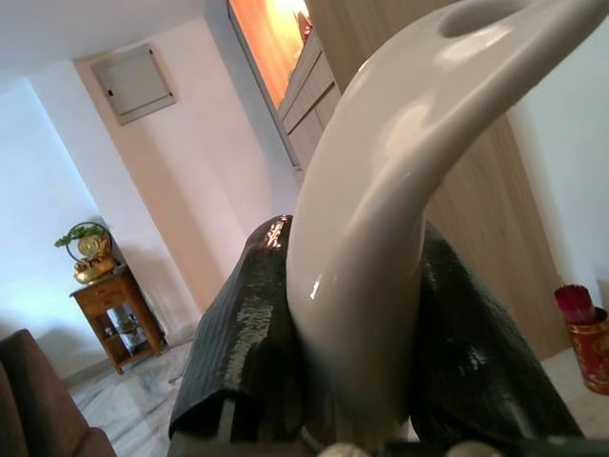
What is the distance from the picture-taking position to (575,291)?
1045 mm

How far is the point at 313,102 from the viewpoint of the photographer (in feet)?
4.79

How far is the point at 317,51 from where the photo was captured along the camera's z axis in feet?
3.73

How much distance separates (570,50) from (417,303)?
2.23 inches

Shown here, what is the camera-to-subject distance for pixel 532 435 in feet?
0.26

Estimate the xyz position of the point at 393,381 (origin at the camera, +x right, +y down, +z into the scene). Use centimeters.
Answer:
(1.4, 2.6, 6.3)

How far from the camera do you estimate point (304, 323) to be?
0.06m

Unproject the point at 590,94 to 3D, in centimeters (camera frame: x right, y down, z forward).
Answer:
(63.6, -28.5, 86.4)

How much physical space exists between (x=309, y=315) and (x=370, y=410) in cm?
1.9

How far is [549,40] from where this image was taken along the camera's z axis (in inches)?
2.72

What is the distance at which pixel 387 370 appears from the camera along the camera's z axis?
62 mm

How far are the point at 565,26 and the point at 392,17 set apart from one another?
115.6cm

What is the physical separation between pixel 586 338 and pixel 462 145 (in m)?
1.24

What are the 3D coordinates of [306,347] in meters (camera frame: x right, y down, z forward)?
(0.000, 0.021, 0.064)

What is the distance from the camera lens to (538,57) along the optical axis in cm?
7.0

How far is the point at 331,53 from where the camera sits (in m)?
1.08
